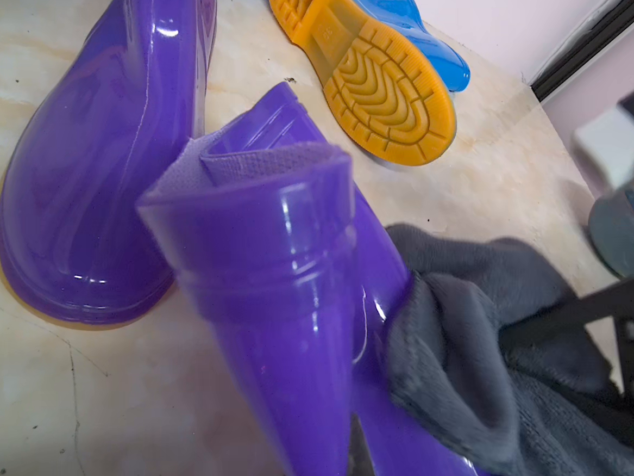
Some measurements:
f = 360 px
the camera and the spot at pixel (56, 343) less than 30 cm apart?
Yes.
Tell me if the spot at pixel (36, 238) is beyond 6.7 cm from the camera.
Yes.
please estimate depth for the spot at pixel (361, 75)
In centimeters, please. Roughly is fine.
31
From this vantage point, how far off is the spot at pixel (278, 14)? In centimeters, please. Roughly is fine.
36
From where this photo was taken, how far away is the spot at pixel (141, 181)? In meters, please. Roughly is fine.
0.15
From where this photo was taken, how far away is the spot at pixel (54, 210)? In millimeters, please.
140
